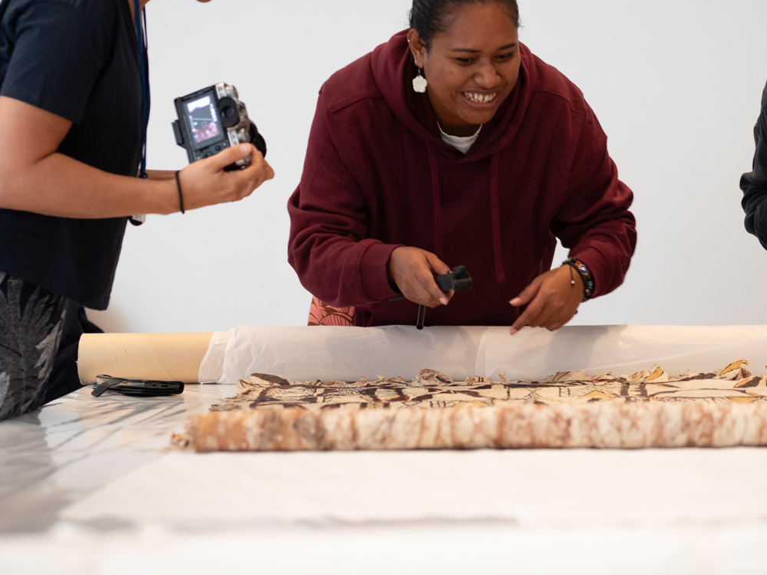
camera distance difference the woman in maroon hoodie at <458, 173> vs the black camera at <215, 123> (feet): 1.2
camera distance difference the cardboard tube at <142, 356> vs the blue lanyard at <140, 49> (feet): 1.1
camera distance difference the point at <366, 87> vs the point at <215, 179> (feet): 1.2
